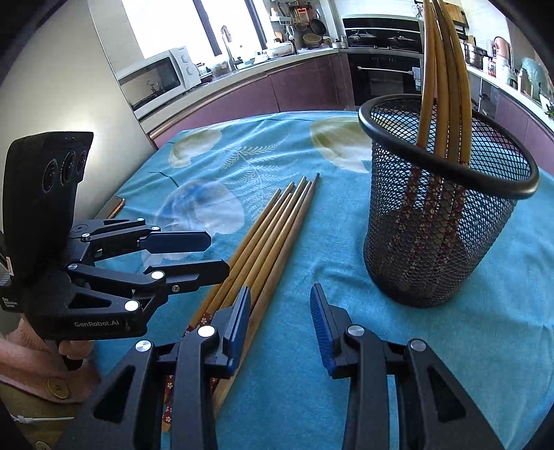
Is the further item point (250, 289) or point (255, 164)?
point (255, 164)

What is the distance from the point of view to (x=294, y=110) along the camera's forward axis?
1143 mm

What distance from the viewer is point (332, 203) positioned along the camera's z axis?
176 millimetres

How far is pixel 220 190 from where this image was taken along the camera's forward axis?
0.233 meters

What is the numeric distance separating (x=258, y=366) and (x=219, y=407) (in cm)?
3.9

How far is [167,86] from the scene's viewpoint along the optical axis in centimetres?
63.6

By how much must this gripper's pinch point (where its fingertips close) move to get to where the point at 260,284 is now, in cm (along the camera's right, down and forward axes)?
(-1.3, -0.6, 1.2)

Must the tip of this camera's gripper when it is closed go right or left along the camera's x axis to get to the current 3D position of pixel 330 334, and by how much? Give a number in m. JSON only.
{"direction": "right", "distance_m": 0.019}

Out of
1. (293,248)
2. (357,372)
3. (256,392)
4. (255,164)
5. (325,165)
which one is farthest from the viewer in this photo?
(255,164)

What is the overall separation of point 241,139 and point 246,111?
2.229 feet

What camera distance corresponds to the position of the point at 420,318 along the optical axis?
100mm

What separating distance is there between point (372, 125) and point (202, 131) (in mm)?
408

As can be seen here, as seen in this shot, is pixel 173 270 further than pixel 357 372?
Yes

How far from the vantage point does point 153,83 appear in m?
0.581

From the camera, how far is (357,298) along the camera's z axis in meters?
0.121

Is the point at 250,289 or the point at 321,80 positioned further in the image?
the point at 321,80

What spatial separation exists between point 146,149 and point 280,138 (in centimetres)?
40.7

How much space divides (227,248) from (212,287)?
39 mm

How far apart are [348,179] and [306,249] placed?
0.087 metres

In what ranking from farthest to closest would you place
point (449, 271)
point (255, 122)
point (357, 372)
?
point (255, 122) > point (449, 271) > point (357, 372)

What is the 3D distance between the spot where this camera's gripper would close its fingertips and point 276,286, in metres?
0.013

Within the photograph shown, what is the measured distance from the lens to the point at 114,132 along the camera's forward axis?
0.347m

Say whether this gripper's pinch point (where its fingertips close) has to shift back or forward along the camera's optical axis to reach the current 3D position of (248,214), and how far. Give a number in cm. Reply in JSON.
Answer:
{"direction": "forward", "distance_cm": 6.6}

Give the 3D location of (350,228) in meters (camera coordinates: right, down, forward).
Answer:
(0.055, -0.008, 0.155)

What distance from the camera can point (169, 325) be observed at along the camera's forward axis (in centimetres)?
14.0

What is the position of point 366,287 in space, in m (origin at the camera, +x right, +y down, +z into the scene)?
(0.055, 0.030, 0.124)

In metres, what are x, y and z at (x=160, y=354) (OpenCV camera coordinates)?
(-0.046, 0.044, 0.064)
